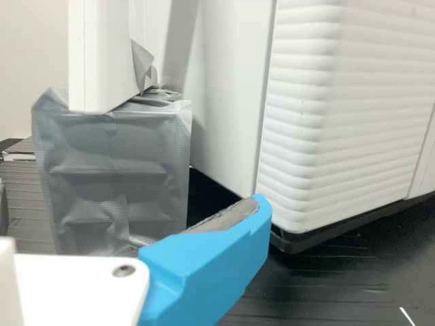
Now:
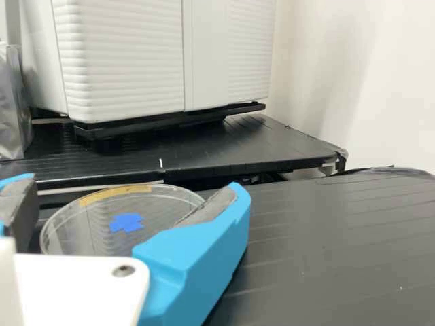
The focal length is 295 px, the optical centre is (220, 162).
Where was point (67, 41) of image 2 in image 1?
[290, 111]
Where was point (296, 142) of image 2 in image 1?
out of view
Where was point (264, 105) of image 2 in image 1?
out of view
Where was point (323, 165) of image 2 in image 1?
out of view
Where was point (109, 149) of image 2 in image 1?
[294, 255]
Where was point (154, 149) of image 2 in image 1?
[367, 269]
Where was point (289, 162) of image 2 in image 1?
out of view
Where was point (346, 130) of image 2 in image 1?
out of view
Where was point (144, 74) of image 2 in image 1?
[378, 156]
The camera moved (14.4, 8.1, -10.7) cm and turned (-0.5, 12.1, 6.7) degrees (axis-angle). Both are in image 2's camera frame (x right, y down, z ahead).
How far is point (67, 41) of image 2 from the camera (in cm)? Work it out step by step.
In image 1: (290, 111)
Lens distortion: small
With the camera's turn undone = (290, 111) rotated by (0.5, -12.1, -6.7) degrees = (220, 106)
Parallax in x = 220 - 67 = 153 px
Pixels from centre = 220 - 220 = 0 px
Depth = (focal length * move right - pixels from centre * move ahead) / parallax = (295 * 14.4 - 0 * (-10.7)) / 153 = (4248 - 0) / 153 = 4248 / 153 = 27.8 cm
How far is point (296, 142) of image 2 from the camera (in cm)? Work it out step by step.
In image 1: out of view, so can't triangulate
Depth ~ 36.1 cm
